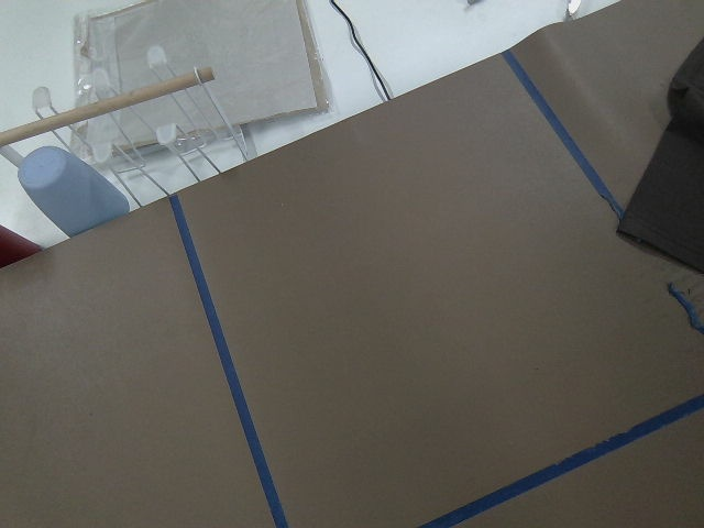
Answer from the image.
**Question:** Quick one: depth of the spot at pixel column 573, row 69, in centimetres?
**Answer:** 55.3

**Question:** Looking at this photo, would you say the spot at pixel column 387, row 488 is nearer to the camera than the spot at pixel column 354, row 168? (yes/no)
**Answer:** Yes.

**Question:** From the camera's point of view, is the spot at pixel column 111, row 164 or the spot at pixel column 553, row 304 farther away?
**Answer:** spot at pixel column 111, row 164

